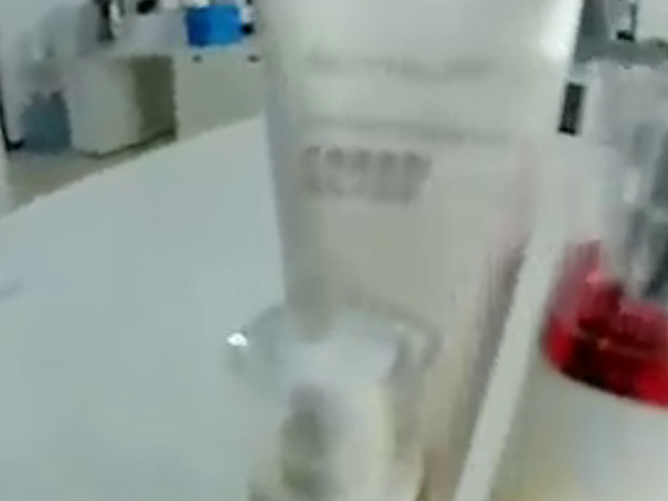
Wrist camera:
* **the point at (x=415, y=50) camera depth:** 7.7 centimetres
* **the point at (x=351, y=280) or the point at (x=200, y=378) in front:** the point at (x=351, y=280)
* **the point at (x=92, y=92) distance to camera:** 309.2 centimetres
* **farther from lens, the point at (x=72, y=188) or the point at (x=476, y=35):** the point at (x=72, y=188)
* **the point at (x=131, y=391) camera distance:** 23.8 centimetres
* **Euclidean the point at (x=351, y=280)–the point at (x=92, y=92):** 357.7 centimetres
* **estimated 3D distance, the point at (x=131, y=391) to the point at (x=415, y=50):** 22.2 centimetres
